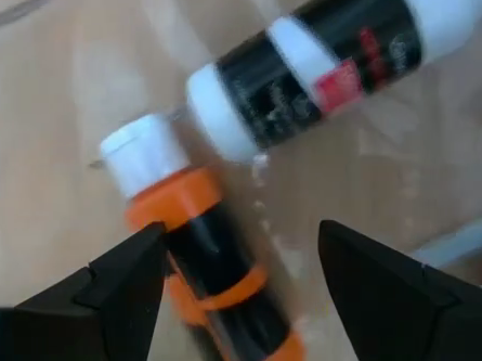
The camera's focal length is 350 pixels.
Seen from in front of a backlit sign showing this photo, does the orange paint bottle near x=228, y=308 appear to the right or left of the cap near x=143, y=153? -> right
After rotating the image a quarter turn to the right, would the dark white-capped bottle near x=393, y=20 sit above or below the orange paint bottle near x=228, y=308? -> below
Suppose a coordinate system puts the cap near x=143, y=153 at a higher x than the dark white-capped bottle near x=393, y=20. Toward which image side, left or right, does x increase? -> left
